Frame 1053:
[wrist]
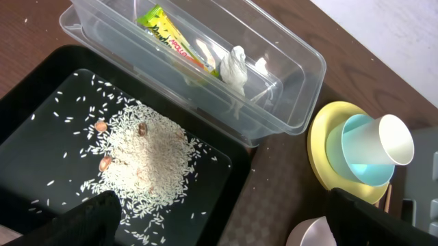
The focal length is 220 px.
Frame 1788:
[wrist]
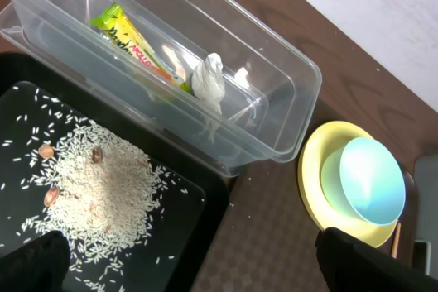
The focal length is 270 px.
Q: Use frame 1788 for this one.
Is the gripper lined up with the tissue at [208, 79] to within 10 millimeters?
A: no
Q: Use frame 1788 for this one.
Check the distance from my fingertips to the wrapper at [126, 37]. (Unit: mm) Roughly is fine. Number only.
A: 308
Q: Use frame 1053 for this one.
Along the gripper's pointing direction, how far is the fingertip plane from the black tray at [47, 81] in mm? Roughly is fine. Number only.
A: 179
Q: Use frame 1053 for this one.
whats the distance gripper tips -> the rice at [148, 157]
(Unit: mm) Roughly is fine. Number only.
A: 212
